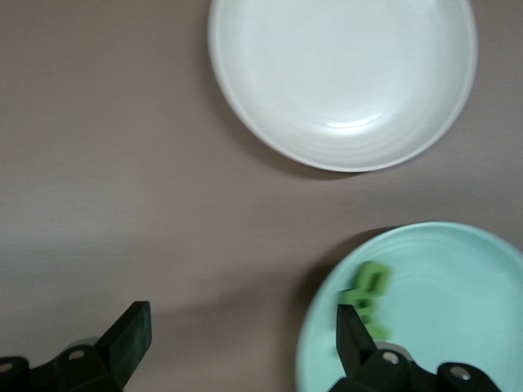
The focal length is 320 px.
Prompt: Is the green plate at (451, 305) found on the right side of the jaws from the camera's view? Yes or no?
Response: yes

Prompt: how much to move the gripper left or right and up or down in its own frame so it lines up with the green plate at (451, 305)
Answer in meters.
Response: right 0.158, down 0.029

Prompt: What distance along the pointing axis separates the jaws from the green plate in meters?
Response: 0.081

